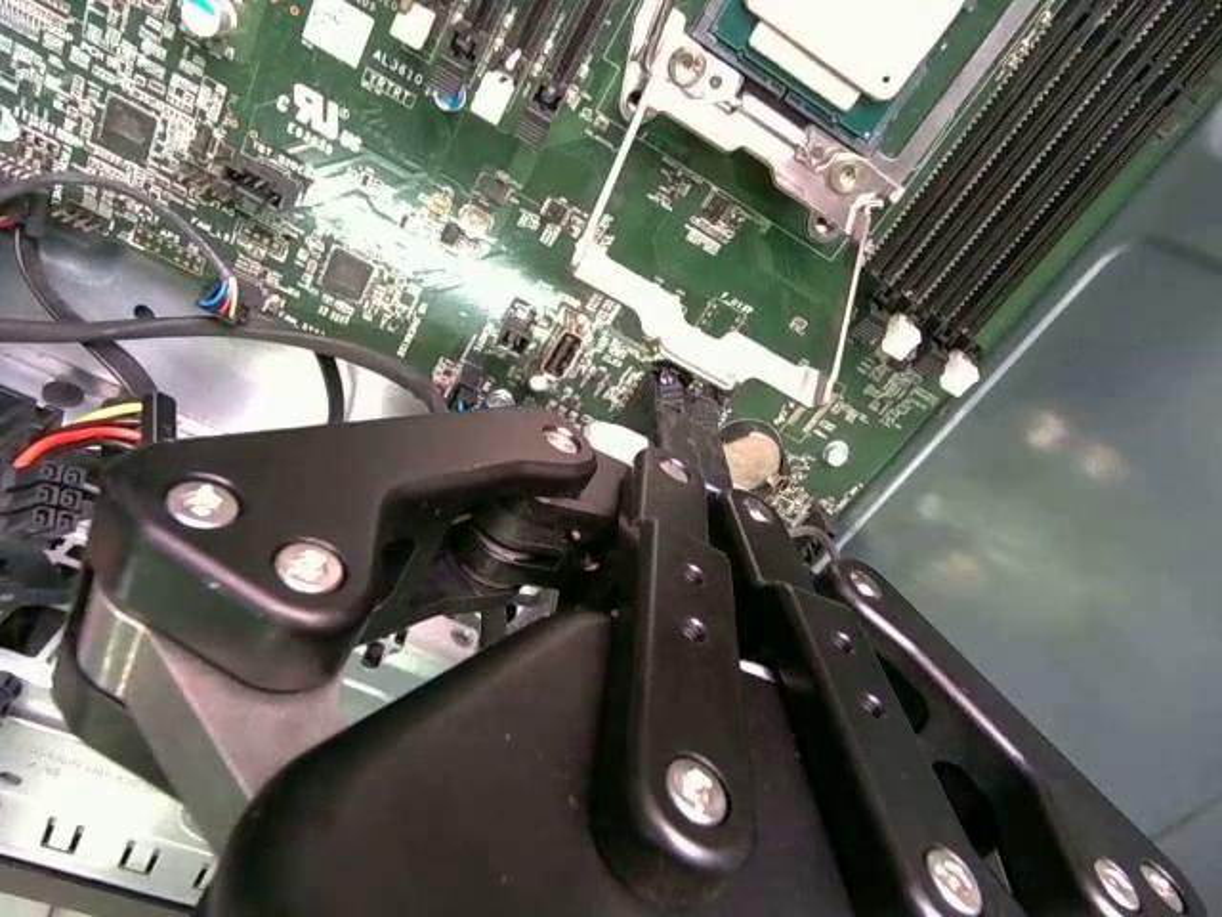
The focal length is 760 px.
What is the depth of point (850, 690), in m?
0.087
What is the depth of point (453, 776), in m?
0.063
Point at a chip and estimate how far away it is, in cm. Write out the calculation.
Pixel: (346, 277)
Endpoints: (326, 266), (367, 286)
Apparent size = √((367 - 326)² + (286 - 266)²) = 46 px
Actual size ≈ 1.1 cm
Depth = focal length · actual size / apparent size = 760 · 1.1 / 46 = 18.2 cm
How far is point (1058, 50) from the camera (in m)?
0.171
